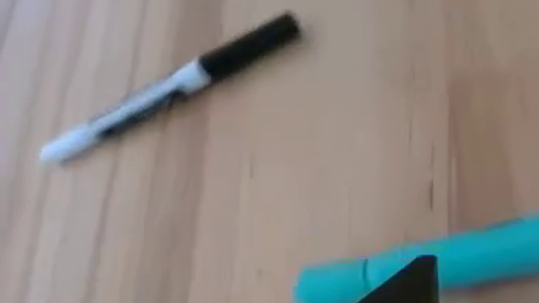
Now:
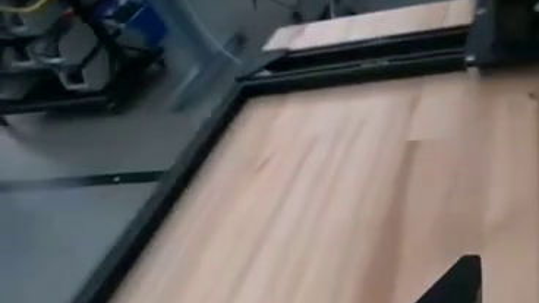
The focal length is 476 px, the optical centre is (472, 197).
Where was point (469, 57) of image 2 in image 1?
out of view
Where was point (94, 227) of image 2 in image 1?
out of view
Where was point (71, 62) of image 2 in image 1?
out of view
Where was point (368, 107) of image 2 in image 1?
out of view
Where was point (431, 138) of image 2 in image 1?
out of view
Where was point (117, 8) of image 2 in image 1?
out of view
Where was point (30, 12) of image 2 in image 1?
out of view
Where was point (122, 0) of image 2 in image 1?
out of view
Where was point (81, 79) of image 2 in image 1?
out of view
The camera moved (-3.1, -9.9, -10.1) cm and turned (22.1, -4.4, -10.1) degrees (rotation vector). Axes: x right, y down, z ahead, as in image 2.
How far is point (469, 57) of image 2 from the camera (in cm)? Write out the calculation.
Same point in image 1: out of view, so can't triangulate
Depth ≈ 52.6 cm
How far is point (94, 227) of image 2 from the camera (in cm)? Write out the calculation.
Same point in image 1: out of view, so can't triangulate
Depth ≈ 192.5 cm
